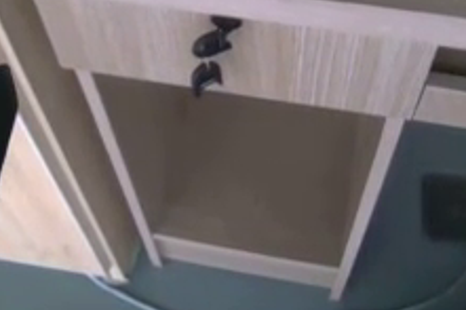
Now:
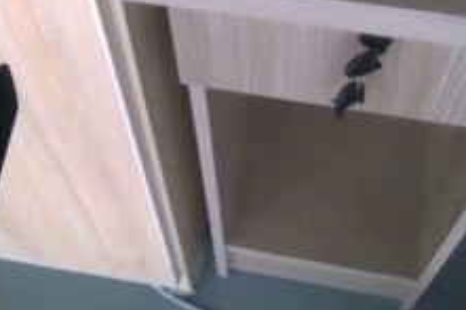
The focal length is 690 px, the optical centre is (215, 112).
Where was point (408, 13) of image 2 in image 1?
out of view
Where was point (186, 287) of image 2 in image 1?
[119, 276]
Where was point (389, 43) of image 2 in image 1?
[239, 24]
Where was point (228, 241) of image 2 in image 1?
[154, 229]
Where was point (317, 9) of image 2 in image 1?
out of view
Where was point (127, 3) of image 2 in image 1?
out of view
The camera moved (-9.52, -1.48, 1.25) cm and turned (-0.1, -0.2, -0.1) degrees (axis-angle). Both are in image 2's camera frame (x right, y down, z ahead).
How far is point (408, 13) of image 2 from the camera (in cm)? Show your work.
Match in image 1: out of view, so can't triangulate
Estimated depth ≈ 40.4 cm
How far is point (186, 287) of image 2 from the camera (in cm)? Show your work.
Match in image 1: (119, 276)
Lens distortion: small
Without the rotation = (119, 276) rotated by (0.1, 0.2, 0.1) degrees = (121, 274)
Shift in x = 121 - 186 = -65 px
Pixels from centre = 121 - 215 = -94 px
Depth = (focal length · move right - pixels from centre · move ahead) / shift = (690 · (-9.52) - (-94) · 1.25) / (-65) = (-6568.8 - (-117.5)) / (-65) = -6451.3 / (-65) = 99.3 cm
